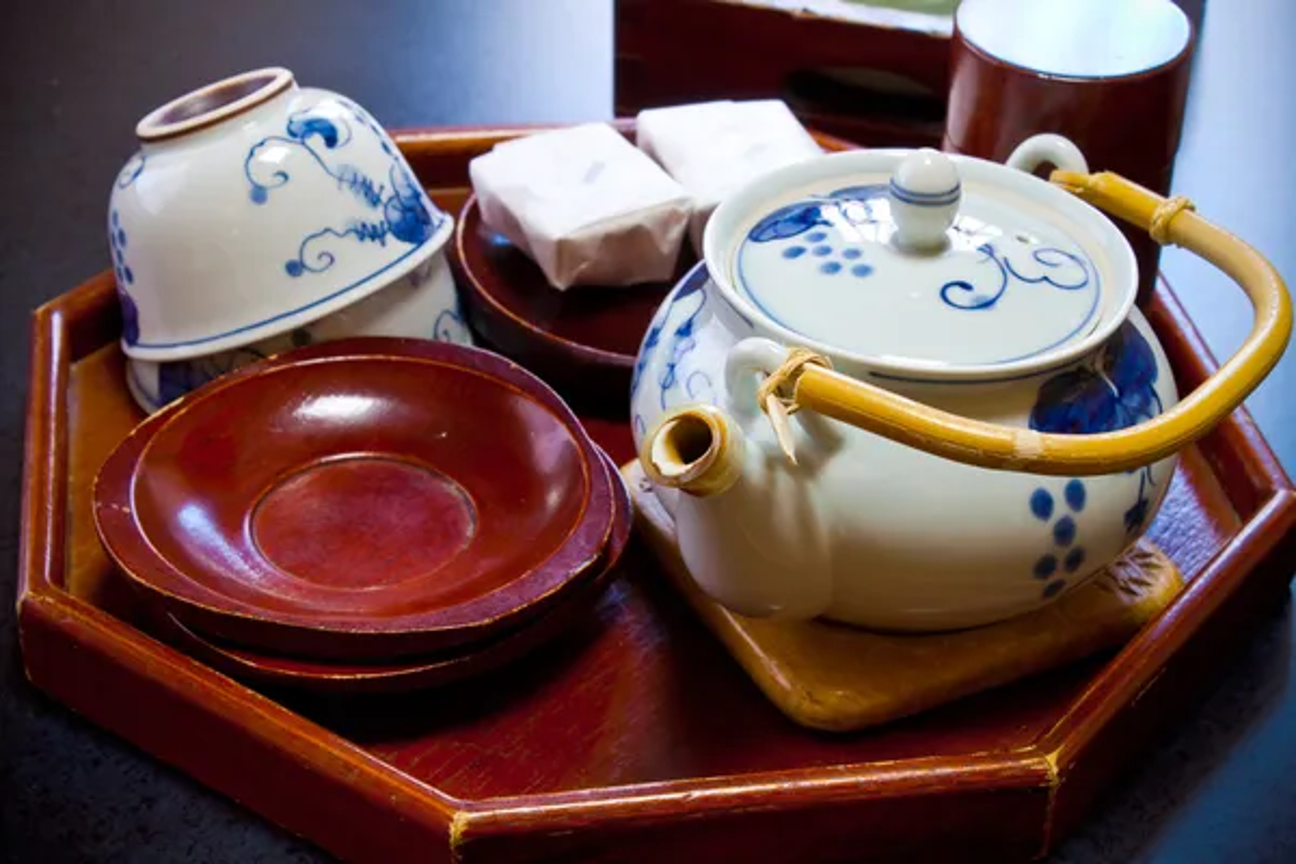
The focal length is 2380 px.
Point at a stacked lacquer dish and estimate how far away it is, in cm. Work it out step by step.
Location: (363, 515)
Edges: (96, 519), (627, 510)
Span in pixels = sqrt((627 - 96)^2 + (519 - 510)^2) = 531 px
Actual span: about 14.2 cm
Depth = focal length * actual span / span in pixels = 2380 * 14.2 / 531 = 63.6 cm
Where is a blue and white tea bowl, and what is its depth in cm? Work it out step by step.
Location: (260, 217)
Edges: (113, 264), (407, 169)
Span in pixels = sqrt((407 - 113)^2 + (264 - 169)^2) = 309 px
Actual span: about 8.7 cm
Depth = focal length * actual span / span in pixels = 2380 * 8.7 / 309 = 67.0 cm
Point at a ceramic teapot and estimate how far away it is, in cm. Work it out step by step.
Location: (923, 383)
Edges: (644, 467), (1279, 286)
Span in pixels = sqrt((1279 - 644)^2 + (467 - 286)^2) = 660 px
Actual span: about 15.6 cm
Depth = focal length * actual span / span in pixels = 2380 * 15.6 / 660 = 56.3 cm
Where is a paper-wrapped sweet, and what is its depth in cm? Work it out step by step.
Location: (584, 206)
Edges: (469, 165), (681, 243)
Span in pixels = sqrt((681 - 469)^2 + (243 - 165)^2) = 226 px
Actual span: about 6.7 cm
Depth = focal length * actual span / span in pixels = 2380 * 6.7 / 226 = 70.6 cm
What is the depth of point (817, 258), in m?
0.578
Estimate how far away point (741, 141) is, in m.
0.731
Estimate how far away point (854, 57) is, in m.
0.828
